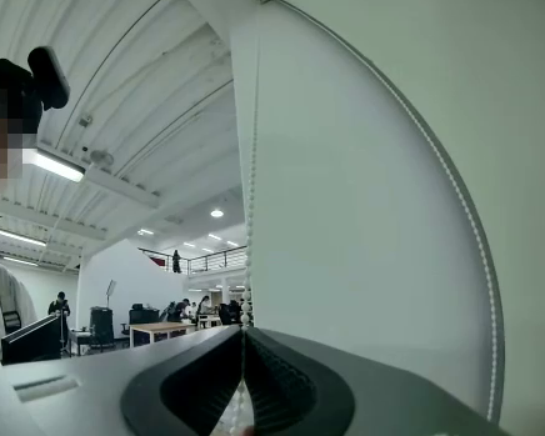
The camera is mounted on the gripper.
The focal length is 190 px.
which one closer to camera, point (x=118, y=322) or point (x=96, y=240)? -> Point (x=96, y=240)
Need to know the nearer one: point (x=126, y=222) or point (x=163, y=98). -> Point (x=163, y=98)
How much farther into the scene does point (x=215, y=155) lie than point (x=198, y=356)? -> 1.72 metres
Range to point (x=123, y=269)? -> 3.50 metres
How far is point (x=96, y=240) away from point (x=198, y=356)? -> 3.94 metres
